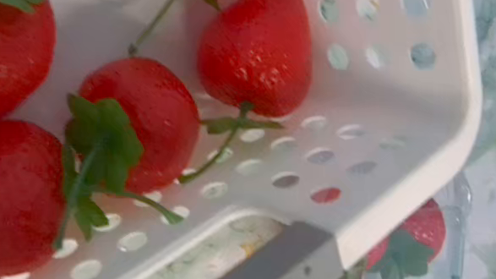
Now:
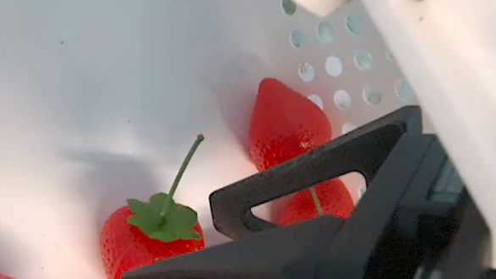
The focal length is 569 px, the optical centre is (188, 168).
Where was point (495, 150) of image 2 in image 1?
out of view
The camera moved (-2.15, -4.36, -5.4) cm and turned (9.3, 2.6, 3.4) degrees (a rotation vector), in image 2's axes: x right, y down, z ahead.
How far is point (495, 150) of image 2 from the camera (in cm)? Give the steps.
In image 1: out of view, so can't triangulate
Depth ≈ 11.4 cm
